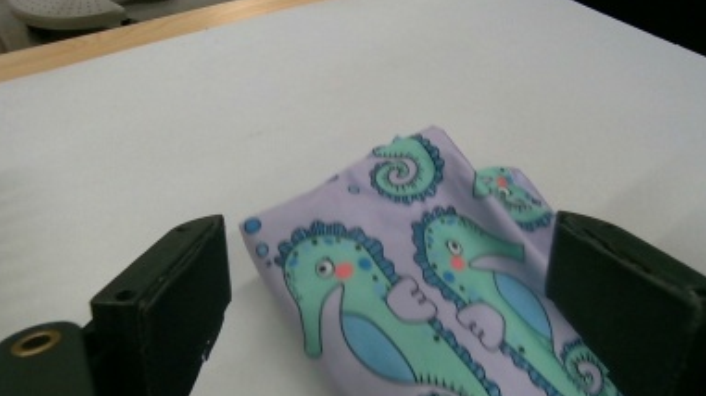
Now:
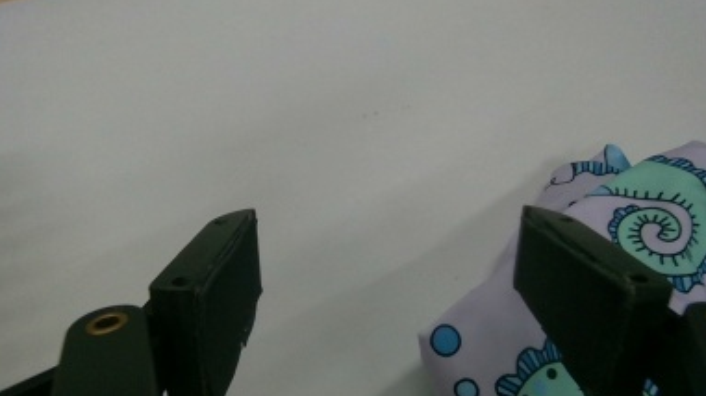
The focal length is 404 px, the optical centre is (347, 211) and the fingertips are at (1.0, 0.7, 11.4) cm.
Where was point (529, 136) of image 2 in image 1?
[360, 138]
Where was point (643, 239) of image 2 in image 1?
[389, 178]
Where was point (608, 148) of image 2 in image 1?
[396, 137]
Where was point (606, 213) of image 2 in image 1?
[371, 165]
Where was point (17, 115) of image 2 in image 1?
[11, 148]
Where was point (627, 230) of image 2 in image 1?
[381, 174]
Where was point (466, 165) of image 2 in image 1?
[314, 159]
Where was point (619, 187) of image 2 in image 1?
[381, 152]
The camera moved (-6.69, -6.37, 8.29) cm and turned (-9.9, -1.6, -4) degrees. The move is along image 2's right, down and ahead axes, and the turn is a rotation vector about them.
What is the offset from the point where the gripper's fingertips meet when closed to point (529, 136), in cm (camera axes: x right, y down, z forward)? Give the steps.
Match in image 1: (360, 138)
Lens distortion: small
Corrected for the turn = (360, 138) rotated by (9.9, 1.6, 4) degrees = (380, 64)
Disparity in x = 380 - 529 = -149 px
Pixels from centre = 380 - 347 = 33 px
Depth = (focal length * move right - pixels from centre * move ahead) / disparity = (404 * (-6.69) - 33 * 8.29) / (-149) = (-2702.76 - 273.57) / (-149) = -2976.33 / (-149) = 20.0 cm
Right of the camera = (x - centre x) * depth / focal length = (529 - 347) * 20.0 / 404 = 9.0 cm
Down from the camera = (y - centre y) * depth / focal length = (136 - 211) * 20.0 / 404 = -3.7 cm
Offset = (right, down, depth) - fingertips = (9.0, -3.7, 20.0) - (1.0, 0.7, 11.4) = (8.0, -4.4, 8.6) cm
Between the fingers? no
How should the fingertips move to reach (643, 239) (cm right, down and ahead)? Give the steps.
Match in image 1: (389, 178)
Lens distortion: small
Corrected for the turn = (389, 178) rotated by (9.9, 1.6, 4) degrees = (407, 109)
Disparity in x = 407 - 643 = -236 px
Pixels from centre = 407 - 347 = 60 px
Depth = (focal length * move right - pixels from centre * move ahead) / disparity = (404 * (-6.69) - 60 * 8.29) / (-236) = (-2702.76 - 497.4) / (-236) = -3200.16 / (-236) = 13.6 cm
Right of the camera = (x - centre x) * depth / focal length = (643 - 347) * 13.6 / 404 = 10.0 cm
Down from the camera = (y - centre y) * depth / focal length = (239 - 211) * 13.6 / 404 = 0.9 cm
Offset = (right, down, depth) - fingertips = (10.0, 0.9, 13.6) - (1.0, 0.7, 11.4) = (9.0, 0.2, 2.2) cm
Between the fingers? no
